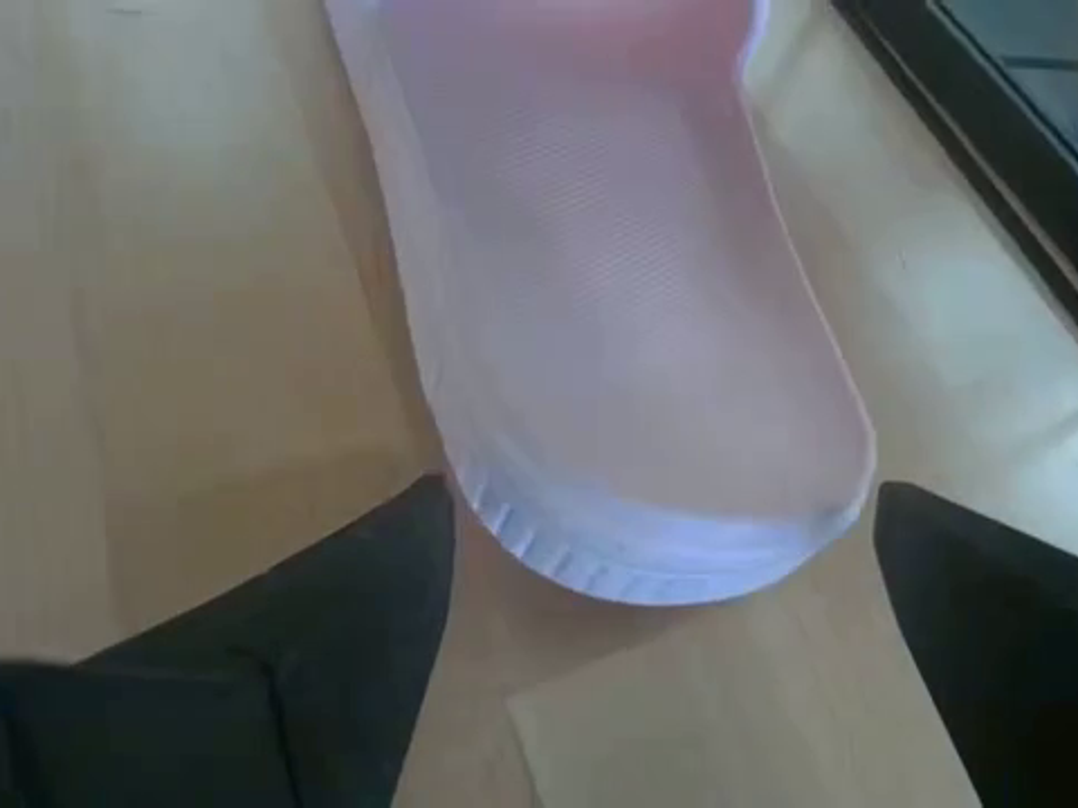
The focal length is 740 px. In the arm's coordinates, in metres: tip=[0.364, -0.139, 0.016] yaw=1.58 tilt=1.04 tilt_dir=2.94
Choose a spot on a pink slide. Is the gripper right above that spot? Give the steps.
Pink slide: at (645, 405)
Spot straight below the gripper: (619, 588)
Gap right in the picture ≈ 0.003 m
Gap up in the picture ≈ 0.037 m
Picture right, in the arm's axes = (cos(yaw), sin(yaw)) = (cos(1.58), sin(1.58)) = (-0.009, 1.000)
Picture up, in the arm's axes = (-sin(yaw), cos(yaw)) = (-1.000, -0.009)
Move = gap right × picture right + gap up × picture up = 0.003 × (-0.009, 1.000) + 0.037 × (-1.000, -0.009) = (-0.037, 0.003) m
Goal = tip + move = (0.364, -0.139) + (-0.037, 0.003) = (0.327, -0.136) m
Distance to move = √((-0.037)² + 0.003²) = 0.037 m
Lined up (within 0.02 m)? 0.037 ≥ 0.02, so no
